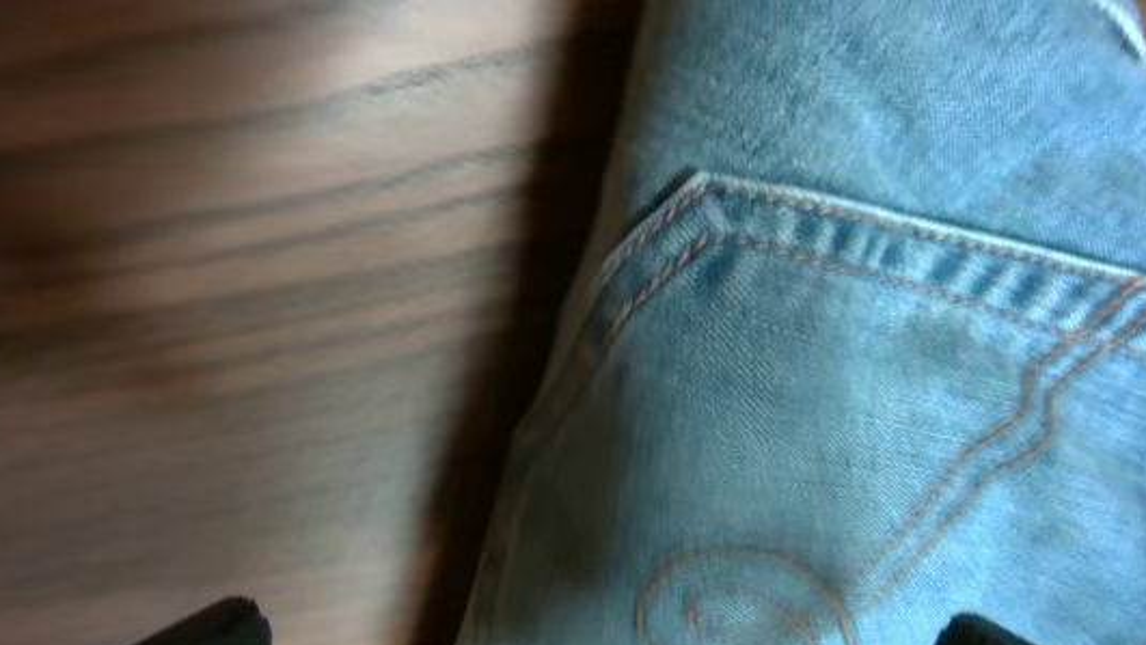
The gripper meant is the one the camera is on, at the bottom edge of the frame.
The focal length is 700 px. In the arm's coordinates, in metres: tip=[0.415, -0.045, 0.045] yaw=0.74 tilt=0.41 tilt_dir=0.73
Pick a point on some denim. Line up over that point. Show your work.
Denim: pixel (911, 408)
Spot straight below the gripper: (494, 449)
Gap right in the picture ≈ 0.099 m
Gap up in the picture ≈ -0.005 m (as if seen from straight overhead; perspective puts the point's pixel above the landing spot)
Picture right, in the arm's axes = (cos(yaw), sin(yaw)) = (cos(0.74), sin(0.74)) = (0.738, 0.674)
Picture up, in the arm's axes = (-sin(yaw), cos(yaw)) = (-0.674, 0.738)
Move = gap right · picture right + gap up · picture up = 0.099 · (0.738, 0.674) + (-0.005) · (-0.674, 0.738) = (0.076, 0.063) m
New position = tip + move = (0.415, -0.045) + (0.076, 0.063) = (0.491, 0.018) m
Length of the move = √(0.076² + 0.063²) = 0.099 m
Lined up already (within 0.02 m)? 0.099 ≥ 0.02, so no
